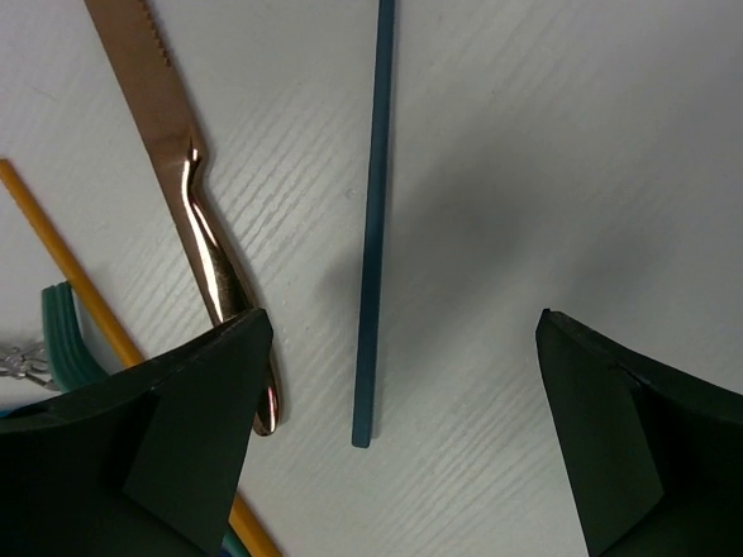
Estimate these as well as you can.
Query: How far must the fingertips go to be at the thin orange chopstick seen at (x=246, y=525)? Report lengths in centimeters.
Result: 11.3 cm.
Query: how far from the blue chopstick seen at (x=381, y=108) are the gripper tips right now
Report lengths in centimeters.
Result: 6.6 cm.
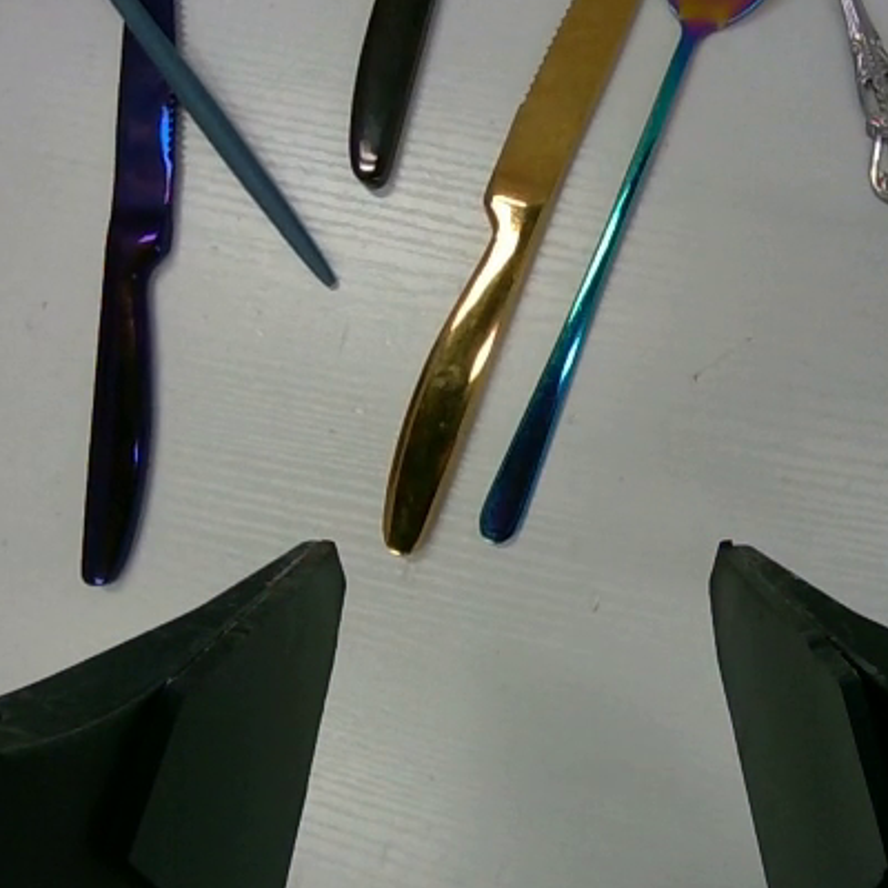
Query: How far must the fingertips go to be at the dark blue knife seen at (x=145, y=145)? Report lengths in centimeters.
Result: 19.5 cm.
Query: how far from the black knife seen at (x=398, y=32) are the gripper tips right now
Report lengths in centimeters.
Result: 17.7 cm.
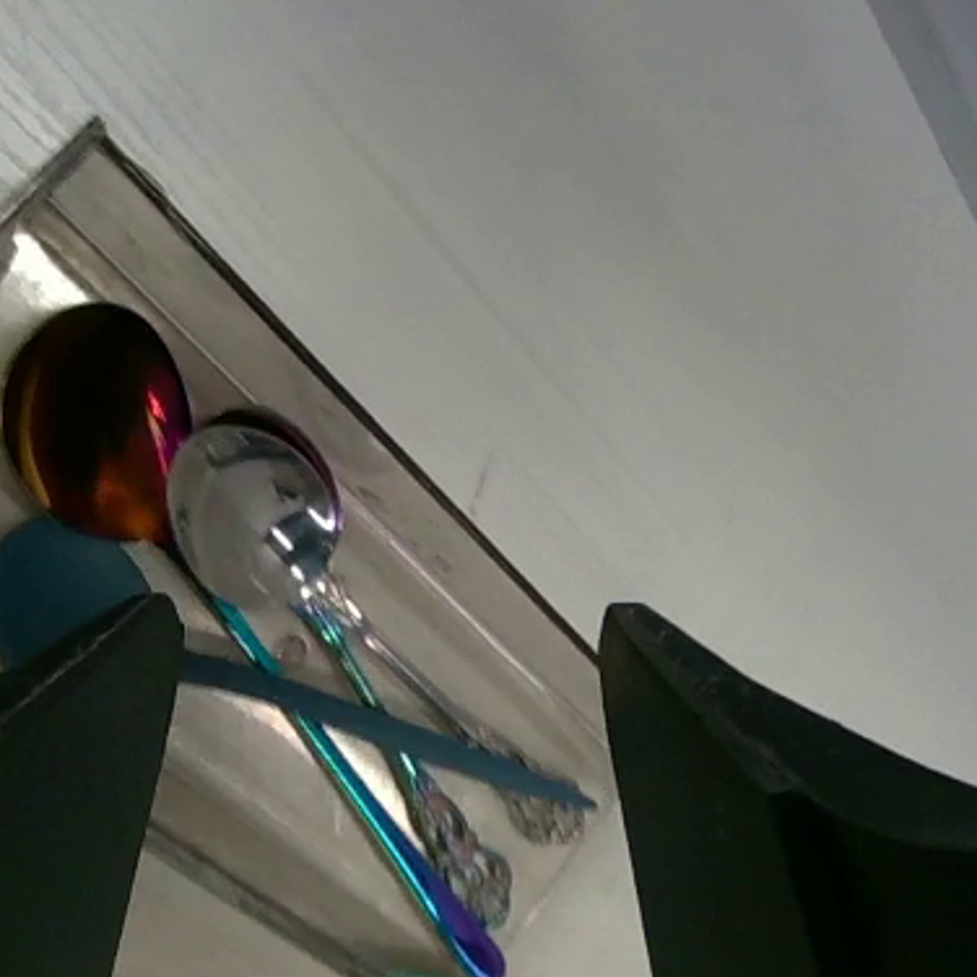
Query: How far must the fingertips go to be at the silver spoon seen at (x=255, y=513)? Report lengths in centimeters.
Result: 6.4 cm.
